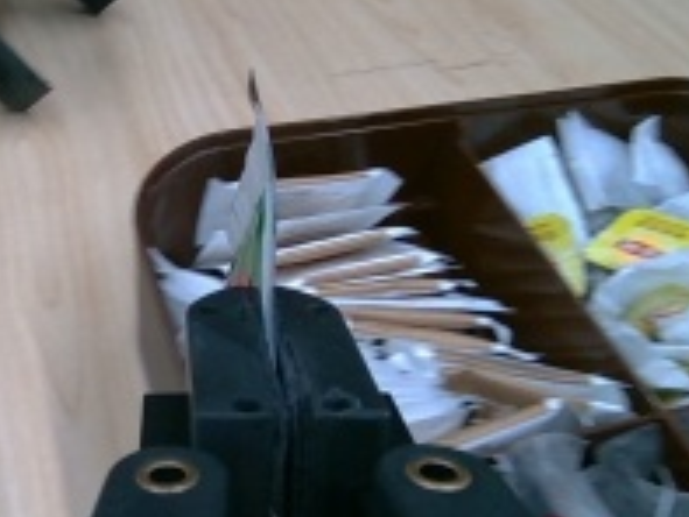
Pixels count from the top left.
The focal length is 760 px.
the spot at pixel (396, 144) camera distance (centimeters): 28.6
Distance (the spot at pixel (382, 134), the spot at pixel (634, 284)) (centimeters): 9.5
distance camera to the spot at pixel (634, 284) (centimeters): 25.8
